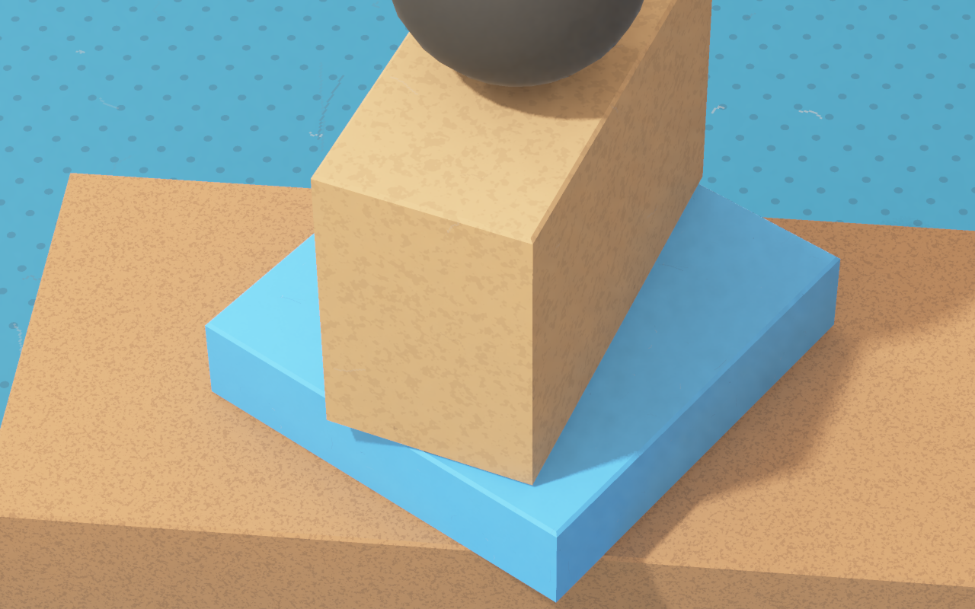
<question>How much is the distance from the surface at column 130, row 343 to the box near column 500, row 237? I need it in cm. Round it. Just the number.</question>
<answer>15</answer>
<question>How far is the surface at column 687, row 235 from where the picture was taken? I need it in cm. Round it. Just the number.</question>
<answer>77</answer>
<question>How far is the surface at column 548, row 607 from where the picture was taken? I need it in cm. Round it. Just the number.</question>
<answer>75</answer>
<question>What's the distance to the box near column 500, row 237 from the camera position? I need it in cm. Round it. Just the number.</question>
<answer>66</answer>
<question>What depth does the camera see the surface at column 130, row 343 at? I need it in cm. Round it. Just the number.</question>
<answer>78</answer>
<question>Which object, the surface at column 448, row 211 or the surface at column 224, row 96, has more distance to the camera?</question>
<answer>surface at column 224, row 96</answer>
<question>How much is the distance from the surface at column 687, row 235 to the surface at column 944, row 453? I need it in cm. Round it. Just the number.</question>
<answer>8</answer>
